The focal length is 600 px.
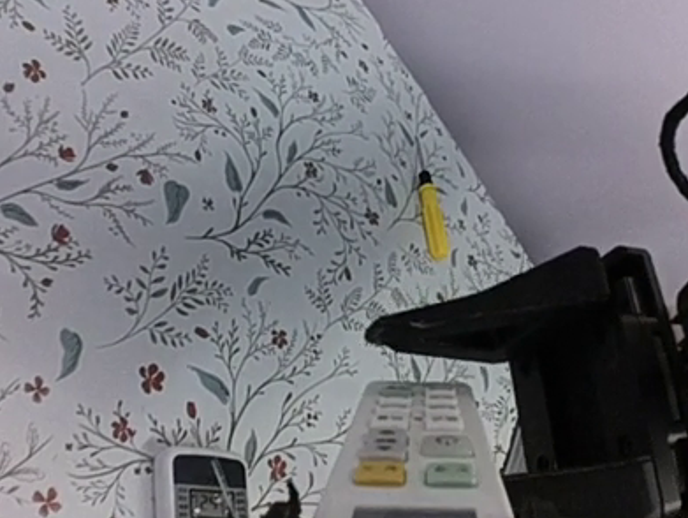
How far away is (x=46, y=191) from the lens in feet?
1.025

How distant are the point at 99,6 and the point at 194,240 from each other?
19.0 centimetres

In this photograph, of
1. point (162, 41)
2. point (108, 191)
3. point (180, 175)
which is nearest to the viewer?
point (108, 191)

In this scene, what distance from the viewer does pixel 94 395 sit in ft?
0.948

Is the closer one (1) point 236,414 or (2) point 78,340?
(2) point 78,340

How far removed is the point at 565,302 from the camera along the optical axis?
18.1 cm

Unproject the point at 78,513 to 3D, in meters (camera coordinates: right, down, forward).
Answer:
(-0.130, 0.123, 0.255)

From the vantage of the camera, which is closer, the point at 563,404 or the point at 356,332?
the point at 563,404

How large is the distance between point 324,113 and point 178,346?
29.2 centimetres

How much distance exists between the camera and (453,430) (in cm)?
14.5

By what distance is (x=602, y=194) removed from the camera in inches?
29.42

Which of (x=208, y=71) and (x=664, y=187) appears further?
(x=664, y=187)

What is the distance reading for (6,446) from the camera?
24.4 cm

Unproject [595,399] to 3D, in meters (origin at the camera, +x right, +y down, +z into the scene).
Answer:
(0.085, 0.049, 0.189)

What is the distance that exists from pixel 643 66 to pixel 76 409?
2.304ft

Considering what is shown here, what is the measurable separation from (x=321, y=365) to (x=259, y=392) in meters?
0.062

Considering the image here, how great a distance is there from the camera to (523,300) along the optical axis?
18.2cm

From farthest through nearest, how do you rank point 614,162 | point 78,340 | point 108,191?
point 614,162
point 108,191
point 78,340

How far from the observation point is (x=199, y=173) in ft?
1.331

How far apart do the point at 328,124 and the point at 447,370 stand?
0.821 feet

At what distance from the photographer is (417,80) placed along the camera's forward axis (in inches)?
31.14

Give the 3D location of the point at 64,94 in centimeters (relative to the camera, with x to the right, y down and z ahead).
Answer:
(-17.9, -10.0, 34.3)

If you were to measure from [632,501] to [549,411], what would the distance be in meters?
0.055
